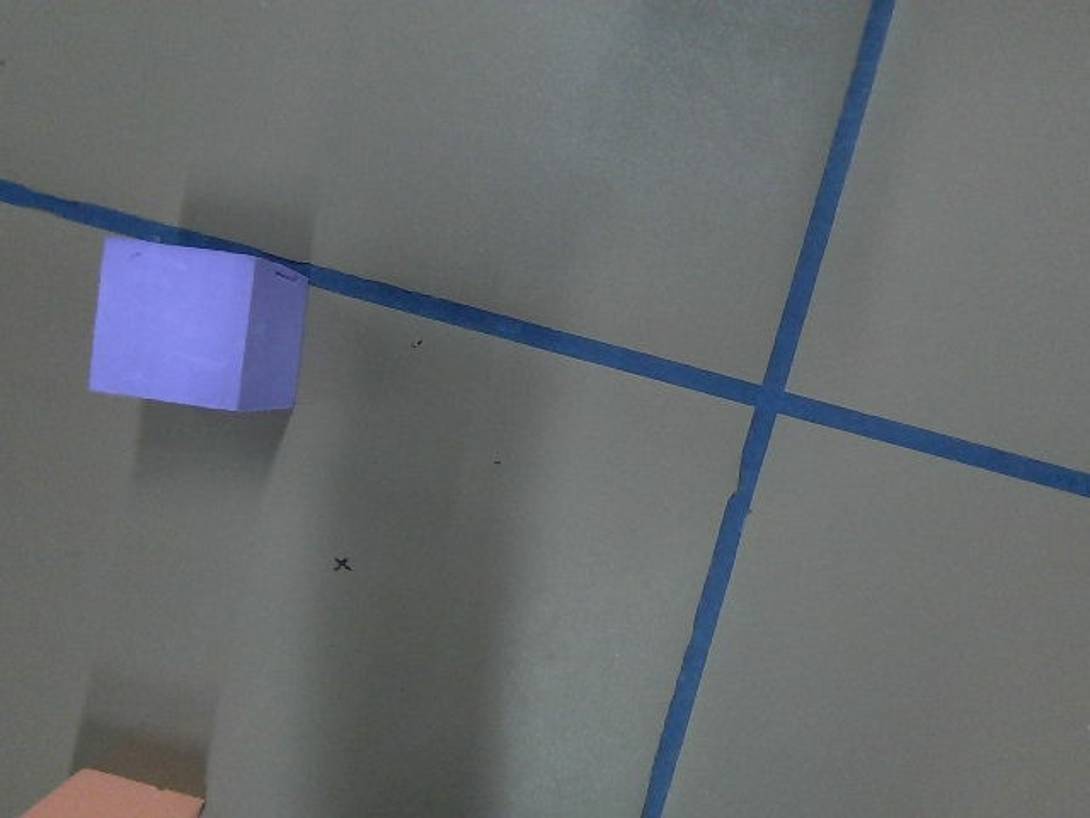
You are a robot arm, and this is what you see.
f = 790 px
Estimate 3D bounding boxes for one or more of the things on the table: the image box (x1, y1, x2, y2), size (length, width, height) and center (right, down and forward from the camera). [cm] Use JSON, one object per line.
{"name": "purple cube", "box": [90, 237, 308, 411], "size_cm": [6.3, 5.8, 5.9], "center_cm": [-13.9, -3.3, 32.8]}

